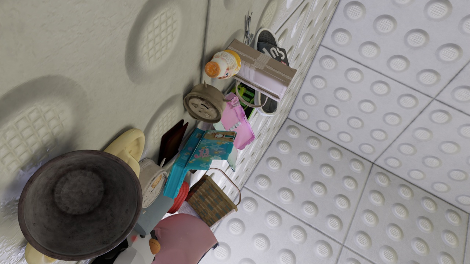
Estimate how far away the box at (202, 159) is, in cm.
83.5
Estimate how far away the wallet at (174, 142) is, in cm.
80.4
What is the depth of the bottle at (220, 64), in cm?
76.2
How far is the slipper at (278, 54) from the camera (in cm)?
100.4
